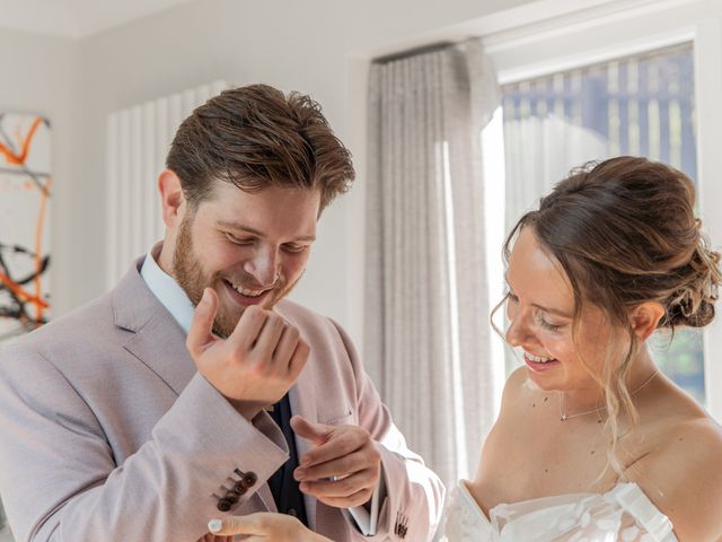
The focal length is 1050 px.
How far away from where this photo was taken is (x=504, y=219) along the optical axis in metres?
3.53

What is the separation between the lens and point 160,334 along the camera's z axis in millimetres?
1723

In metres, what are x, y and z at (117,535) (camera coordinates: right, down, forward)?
(-0.33, 0.36, 1.41)

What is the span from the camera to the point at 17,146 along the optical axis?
4516 millimetres

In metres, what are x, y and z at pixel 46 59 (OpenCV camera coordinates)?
(-1.40, -0.94, 4.67)

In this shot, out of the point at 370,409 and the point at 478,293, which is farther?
the point at 478,293

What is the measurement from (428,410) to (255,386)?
222 cm

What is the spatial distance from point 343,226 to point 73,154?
1.66m

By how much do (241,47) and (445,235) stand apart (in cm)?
117

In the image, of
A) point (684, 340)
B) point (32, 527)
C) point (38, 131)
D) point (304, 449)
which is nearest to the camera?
point (32, 527)

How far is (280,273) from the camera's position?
1.76m

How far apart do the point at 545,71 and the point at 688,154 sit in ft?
1.94

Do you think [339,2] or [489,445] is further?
[339,2]

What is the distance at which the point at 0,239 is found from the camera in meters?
4.42

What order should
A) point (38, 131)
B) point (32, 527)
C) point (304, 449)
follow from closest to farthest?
point (32, 527) < point (304, 449) < point (38, 131)

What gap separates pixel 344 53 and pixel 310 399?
2068 mm

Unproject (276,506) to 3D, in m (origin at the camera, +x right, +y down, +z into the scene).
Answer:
(-0.14, 0.39, 1.75)

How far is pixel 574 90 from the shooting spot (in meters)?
3.36

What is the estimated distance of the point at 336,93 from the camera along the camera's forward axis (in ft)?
12.2

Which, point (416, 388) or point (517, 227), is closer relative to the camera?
point (517, 227)

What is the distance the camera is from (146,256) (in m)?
1.86

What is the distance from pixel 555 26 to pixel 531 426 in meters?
1.71

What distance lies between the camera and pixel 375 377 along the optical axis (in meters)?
3.72
